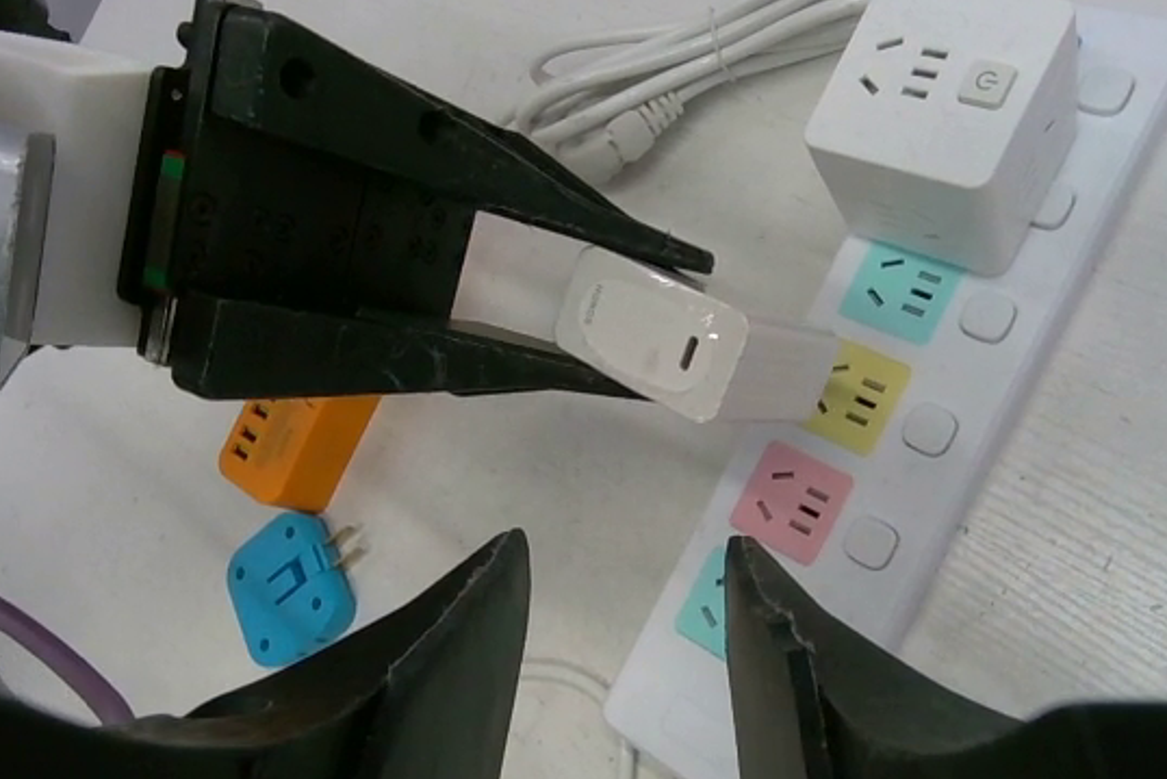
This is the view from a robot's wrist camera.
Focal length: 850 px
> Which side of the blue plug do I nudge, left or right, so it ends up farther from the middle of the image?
right
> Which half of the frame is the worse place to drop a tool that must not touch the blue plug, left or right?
left
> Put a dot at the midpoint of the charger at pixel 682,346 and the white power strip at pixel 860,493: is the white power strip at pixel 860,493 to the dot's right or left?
right
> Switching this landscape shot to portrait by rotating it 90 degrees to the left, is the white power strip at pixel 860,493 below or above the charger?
above
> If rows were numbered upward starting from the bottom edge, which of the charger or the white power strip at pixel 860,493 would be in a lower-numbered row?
the white power strip
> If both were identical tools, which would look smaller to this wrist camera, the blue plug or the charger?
the blue plug
